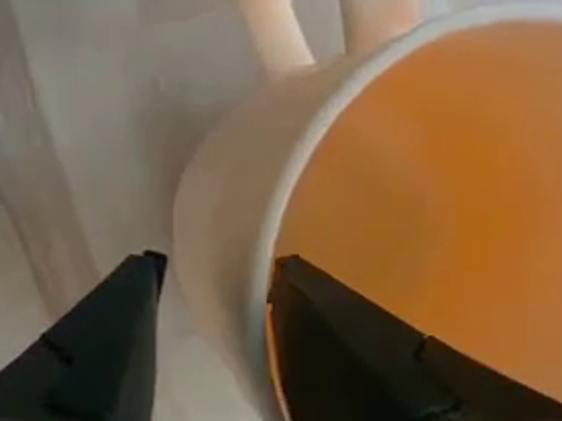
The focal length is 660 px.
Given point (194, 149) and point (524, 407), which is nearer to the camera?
point (524, 407)

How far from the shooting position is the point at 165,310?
0.185 metres

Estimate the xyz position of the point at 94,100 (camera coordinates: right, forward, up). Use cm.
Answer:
(-5.0, 17.2, 3.0)

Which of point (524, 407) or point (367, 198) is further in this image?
point (367, 198)

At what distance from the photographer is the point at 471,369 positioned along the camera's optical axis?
7.1 centimetres

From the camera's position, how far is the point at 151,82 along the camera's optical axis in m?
0.177

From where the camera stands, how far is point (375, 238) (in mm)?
173

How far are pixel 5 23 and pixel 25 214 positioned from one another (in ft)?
0.167

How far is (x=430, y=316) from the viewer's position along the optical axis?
0.162 m

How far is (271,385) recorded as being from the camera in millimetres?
95

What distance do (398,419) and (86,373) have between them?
30mm

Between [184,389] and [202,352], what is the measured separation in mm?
12

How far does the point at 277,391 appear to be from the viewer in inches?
3.89

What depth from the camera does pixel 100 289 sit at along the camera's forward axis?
0.090 m

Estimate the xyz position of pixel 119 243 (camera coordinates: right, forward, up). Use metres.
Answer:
(-0.045, 0.178, -0.009)

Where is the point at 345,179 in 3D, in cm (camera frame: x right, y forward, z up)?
(1.5, 17.0, 0.8)

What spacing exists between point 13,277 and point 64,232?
0.059 ft

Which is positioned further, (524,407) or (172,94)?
(172,94)

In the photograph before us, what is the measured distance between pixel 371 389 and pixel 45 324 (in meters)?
0.128

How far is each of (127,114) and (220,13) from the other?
1.51 inches

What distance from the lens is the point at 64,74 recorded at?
16.9 centimetres
